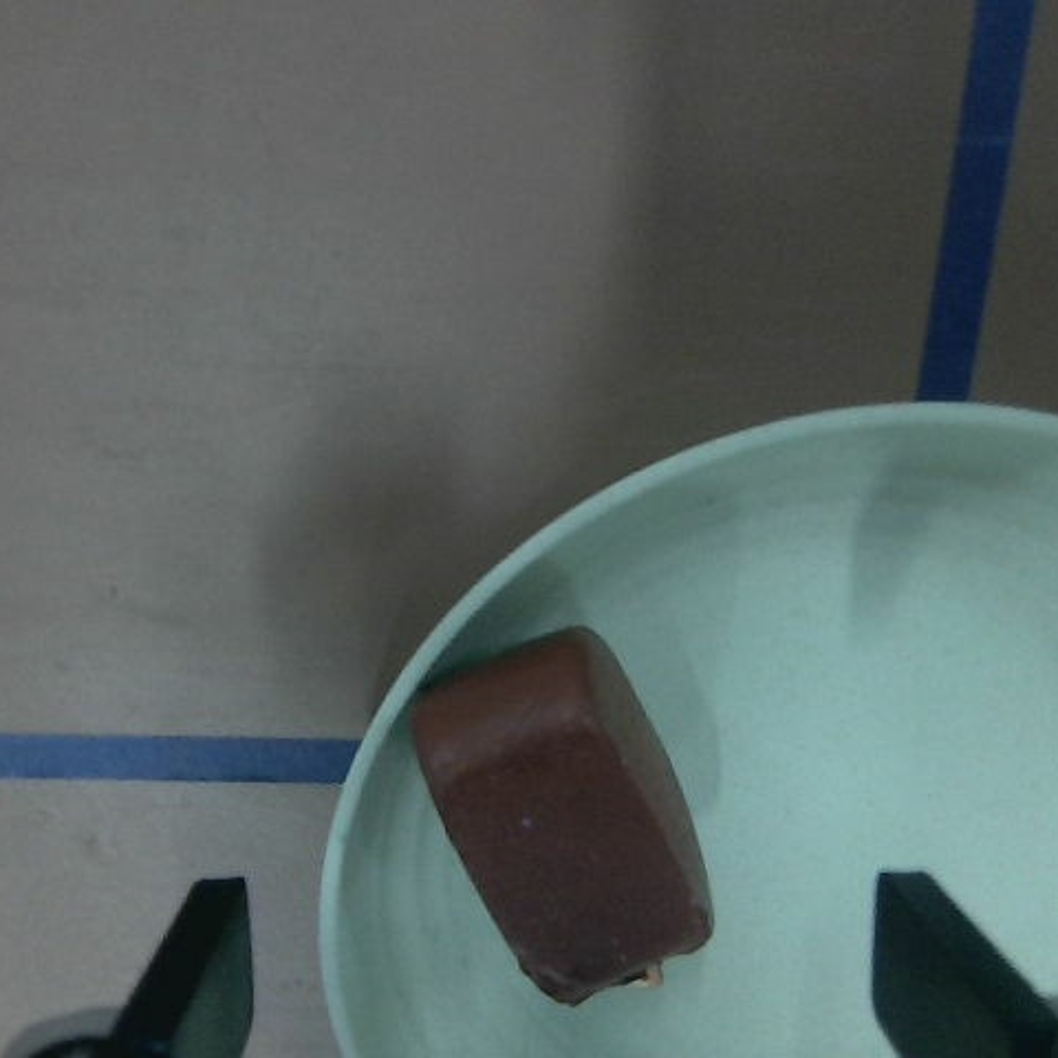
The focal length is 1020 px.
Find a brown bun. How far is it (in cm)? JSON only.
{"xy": [565, 814], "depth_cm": 15.8}
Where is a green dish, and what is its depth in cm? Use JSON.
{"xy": [911, 664], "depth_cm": 19.8}
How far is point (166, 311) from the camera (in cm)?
17.8
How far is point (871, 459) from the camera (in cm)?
17.3
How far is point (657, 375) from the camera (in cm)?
18.3
